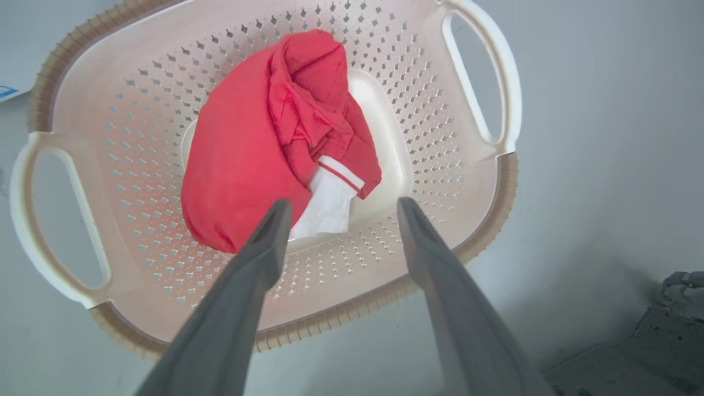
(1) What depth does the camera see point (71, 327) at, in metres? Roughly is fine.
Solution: That's 0.32 m.
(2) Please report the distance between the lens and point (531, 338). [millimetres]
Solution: Around 362 mm.
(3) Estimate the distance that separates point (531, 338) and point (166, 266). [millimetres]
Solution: I get 441 mm.
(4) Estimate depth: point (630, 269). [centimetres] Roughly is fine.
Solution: Looks like 36 cm.
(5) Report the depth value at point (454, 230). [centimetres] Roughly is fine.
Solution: Point (454, 230) sits about 23 cm away.
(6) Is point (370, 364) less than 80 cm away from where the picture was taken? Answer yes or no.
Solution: Yes.
